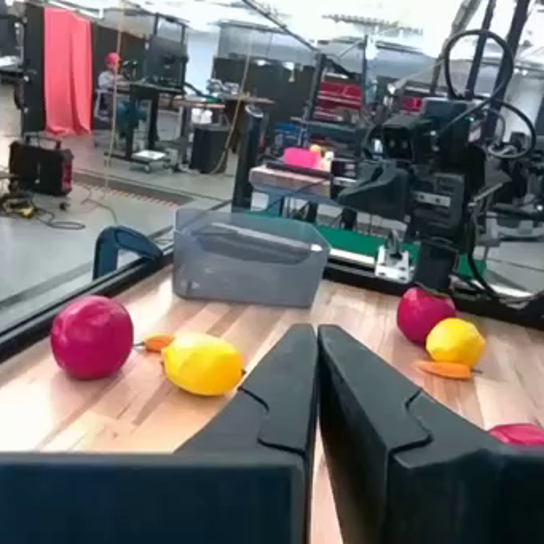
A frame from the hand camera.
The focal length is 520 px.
> If the image's left-right axis were kept as is, which side of the yellow lemon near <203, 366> would the red fruit near <423, 310> be on: left or right?
right
> A list of the two items meant to run from right to left was accidentally written left to right. Which item heads that mistaken list, the red fruit near <423, 310> or the yellow lemon?
the yellow lemon
